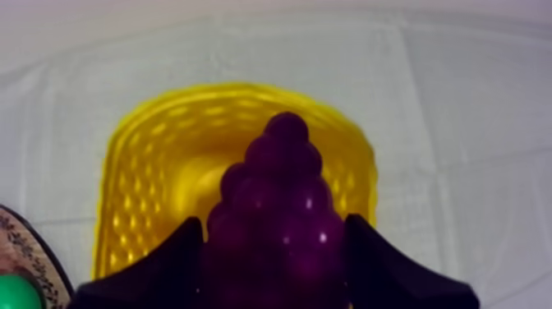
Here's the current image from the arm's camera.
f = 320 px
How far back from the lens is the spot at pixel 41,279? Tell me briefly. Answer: It's roughly 24.5 centimetres from the lens.
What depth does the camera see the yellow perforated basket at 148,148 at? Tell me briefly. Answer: 23.1 centimetres or so.
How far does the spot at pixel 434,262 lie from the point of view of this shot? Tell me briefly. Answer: Roughly 29.3 centimetres from the viewpoint.
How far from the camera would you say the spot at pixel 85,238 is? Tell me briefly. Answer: 27.0 centimetres or so.
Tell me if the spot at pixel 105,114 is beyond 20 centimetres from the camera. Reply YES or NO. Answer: YES
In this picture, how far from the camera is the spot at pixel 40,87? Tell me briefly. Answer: It's 29.7 centimetres away.
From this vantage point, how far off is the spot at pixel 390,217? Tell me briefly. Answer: Its depth is about 30.0 centimetres.
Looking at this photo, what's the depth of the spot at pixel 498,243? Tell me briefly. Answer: 30.3 centimetres.
